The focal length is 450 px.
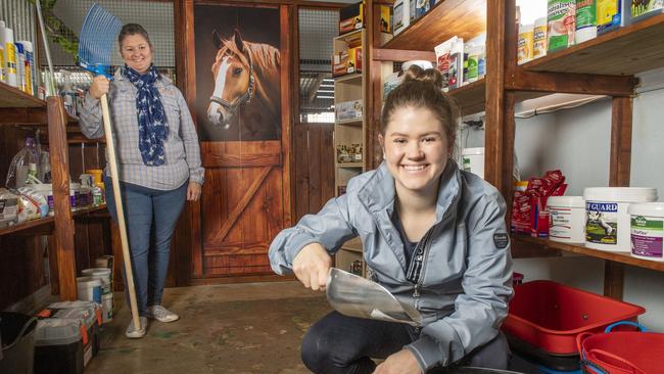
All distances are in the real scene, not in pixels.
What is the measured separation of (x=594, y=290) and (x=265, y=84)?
2455 millimetres

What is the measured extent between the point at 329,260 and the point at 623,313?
34.8 inches

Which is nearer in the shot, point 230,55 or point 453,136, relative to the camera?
point 453,136

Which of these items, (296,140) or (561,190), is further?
(296,140)

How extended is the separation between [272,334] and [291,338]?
0.12 metres

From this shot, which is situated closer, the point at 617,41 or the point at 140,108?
the point at 617,41

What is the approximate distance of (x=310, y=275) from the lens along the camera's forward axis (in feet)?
3.35

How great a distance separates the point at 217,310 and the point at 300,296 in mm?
566

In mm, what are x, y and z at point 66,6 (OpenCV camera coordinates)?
(-1790, -1217, 3016)

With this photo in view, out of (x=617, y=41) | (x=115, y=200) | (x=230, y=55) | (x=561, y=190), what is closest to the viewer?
(x=617, y=41)

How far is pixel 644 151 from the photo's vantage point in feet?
4.94

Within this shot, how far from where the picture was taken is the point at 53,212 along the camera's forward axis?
1.96 metres

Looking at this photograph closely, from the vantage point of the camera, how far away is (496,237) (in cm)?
111

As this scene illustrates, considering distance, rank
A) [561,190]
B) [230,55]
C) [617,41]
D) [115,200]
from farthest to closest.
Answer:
[230,55] → [115,200] → [561,190] → [617,41]

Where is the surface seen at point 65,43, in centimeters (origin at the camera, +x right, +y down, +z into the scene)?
(-161, -87, 271)

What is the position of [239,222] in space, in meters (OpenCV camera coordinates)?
(-0.69, 0.26, 3.35)

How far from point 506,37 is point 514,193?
0.51 metres

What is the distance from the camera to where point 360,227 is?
1210 millimetres

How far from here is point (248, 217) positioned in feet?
11.0

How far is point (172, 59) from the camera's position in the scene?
10.4 feet

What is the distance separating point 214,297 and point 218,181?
841 millimetres

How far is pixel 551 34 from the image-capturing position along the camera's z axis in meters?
1.28

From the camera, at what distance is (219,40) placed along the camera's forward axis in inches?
126
